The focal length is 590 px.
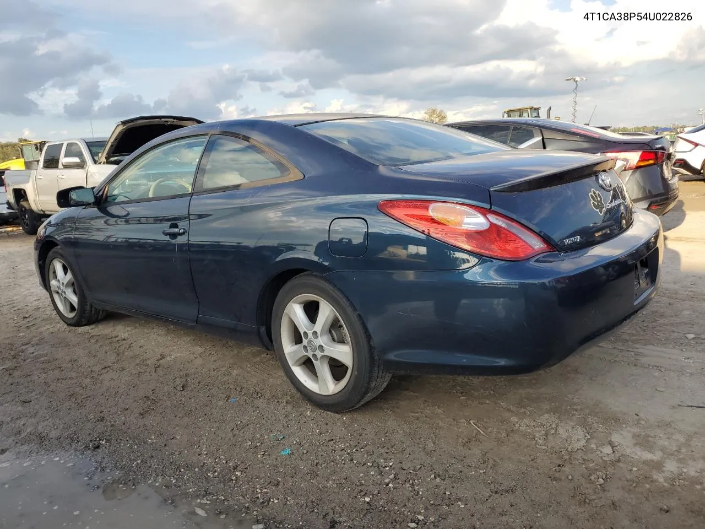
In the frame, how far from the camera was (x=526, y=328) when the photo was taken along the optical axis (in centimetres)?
230

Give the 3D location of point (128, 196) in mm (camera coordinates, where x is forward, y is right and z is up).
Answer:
(4109, -1576, 474)

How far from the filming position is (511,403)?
9.72ft

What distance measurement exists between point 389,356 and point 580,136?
4.82 m

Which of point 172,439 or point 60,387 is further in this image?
point 60,387

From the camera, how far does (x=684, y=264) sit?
5410mm

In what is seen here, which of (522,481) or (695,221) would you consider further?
(695,221)

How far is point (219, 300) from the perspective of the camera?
331cm

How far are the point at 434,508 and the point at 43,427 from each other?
2130 mm

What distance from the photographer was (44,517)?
2.30 m

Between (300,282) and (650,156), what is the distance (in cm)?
473

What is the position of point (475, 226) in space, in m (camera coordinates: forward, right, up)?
(2.35, 0.49, 0.15)

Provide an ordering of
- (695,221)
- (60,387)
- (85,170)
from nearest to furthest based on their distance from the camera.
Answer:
(60,387) → (695,221) → (85,170)

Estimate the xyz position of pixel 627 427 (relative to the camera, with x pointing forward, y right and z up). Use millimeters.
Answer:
(2631, 1234, -732)

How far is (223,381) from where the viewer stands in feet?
11.5

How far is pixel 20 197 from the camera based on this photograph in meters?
11.7

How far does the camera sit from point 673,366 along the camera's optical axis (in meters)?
3.24

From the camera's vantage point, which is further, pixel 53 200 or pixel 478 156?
pixel 53 200

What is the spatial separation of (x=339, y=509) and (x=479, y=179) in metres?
1.44

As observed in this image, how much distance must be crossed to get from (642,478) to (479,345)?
2.57 feet

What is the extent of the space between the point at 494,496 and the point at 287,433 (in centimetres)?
105

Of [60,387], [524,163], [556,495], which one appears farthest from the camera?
[60,387]

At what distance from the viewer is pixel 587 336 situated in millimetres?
2471
